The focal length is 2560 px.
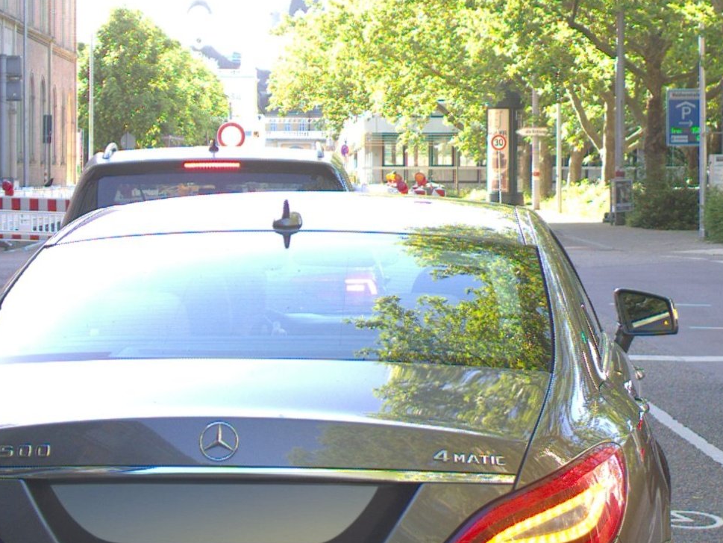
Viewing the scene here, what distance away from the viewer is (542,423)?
5.12m

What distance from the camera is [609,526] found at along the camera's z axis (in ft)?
17.5

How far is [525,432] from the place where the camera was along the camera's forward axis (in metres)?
5.14

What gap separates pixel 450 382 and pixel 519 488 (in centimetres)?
25

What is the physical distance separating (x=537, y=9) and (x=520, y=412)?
74448 millimetres

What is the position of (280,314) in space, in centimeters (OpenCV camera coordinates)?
(-24, 12, 751)

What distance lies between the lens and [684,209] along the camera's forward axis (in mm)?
67182

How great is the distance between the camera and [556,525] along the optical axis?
5.17m

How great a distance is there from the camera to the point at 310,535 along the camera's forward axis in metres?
5.11

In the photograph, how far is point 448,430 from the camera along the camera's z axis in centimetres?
512

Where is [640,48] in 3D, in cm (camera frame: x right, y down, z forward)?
(871, -690, 7964)

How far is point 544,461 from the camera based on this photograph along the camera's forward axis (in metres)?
5.17

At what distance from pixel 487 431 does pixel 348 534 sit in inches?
13.7

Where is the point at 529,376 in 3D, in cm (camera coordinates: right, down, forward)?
(36, 23, 554)

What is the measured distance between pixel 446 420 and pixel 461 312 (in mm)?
885

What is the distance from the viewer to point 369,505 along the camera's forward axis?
16.7ft
